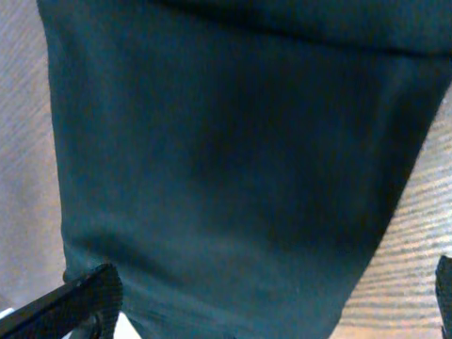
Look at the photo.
[INFO] tool tip to the black garment at (244, 108): 6.8 cm
